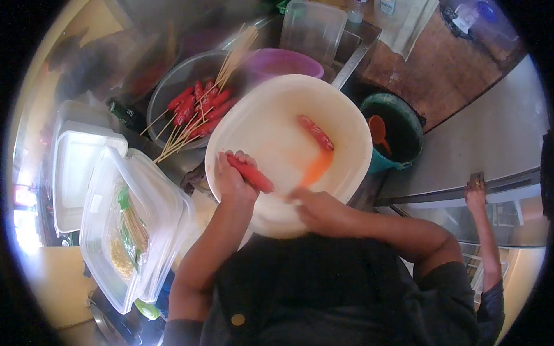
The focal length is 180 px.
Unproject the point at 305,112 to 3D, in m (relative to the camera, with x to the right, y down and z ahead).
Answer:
(0.072, -0.153, 0.435)

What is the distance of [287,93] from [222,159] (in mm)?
213

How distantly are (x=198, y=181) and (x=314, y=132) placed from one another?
33.1cm

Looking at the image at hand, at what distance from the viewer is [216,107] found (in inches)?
17.26

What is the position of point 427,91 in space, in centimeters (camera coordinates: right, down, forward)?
(84.4, -46.9, 66.1)

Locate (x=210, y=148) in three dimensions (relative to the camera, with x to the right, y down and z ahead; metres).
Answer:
(-0.139, -0.051, 0.354)

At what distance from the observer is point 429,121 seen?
80.9cm

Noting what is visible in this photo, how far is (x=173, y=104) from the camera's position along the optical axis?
44.4 centimetres

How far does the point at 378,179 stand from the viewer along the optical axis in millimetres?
1190

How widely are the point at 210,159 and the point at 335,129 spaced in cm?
30.0

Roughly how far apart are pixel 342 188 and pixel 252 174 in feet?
0.62

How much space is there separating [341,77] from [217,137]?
426 mm

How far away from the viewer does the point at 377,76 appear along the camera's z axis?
32.68 inches

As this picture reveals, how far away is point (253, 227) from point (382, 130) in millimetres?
1019

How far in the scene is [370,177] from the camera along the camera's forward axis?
121.1 centimetres

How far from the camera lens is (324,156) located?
1.453 feet

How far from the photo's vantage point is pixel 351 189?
13.64 inches

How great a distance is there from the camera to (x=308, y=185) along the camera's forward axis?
1.438 ft
